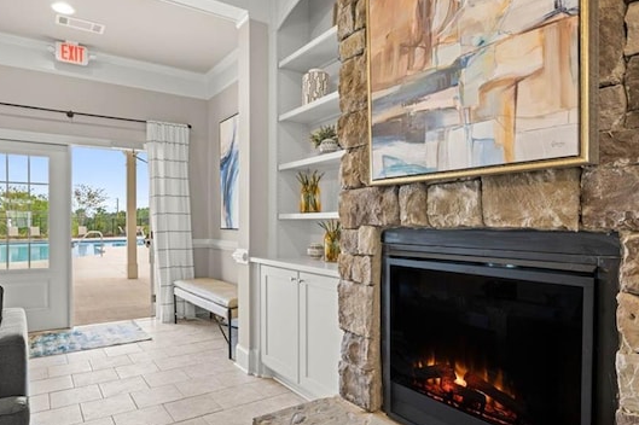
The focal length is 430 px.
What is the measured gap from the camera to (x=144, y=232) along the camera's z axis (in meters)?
10.3

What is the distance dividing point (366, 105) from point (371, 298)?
2.97 ft

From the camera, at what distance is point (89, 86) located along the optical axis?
5.04 m

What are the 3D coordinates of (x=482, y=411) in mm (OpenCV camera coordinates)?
(621, 758, 1632)

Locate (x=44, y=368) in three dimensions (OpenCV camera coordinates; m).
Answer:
(-2.36, 1.34, 3.60)

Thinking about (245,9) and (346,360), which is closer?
(346,360)

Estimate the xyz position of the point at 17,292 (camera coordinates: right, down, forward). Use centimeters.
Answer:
(-338, 90, 472)

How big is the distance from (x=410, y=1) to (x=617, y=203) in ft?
3.65

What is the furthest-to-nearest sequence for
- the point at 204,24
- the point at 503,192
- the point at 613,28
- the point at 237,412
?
1. the point at 204,24
2. the point at 237,412
3. the point at 503,192
4. the point at 613,28

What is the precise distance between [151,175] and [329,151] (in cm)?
301

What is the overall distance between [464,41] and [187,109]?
4779 millimetres

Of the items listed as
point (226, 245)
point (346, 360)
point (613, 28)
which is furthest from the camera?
point (226, 245)

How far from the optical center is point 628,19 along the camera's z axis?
1.22m

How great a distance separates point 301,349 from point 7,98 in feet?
13.8

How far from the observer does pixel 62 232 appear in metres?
4.99

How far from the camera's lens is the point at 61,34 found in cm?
449

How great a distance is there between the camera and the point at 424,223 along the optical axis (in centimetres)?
177

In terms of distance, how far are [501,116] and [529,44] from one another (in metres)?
0.23

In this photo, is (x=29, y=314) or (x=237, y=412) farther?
(x=29, y=314)

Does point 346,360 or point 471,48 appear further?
point 346,360

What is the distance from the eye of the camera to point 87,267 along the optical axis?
9.77 m

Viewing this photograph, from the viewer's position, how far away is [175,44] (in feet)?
15.6

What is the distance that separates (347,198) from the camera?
2159 mm
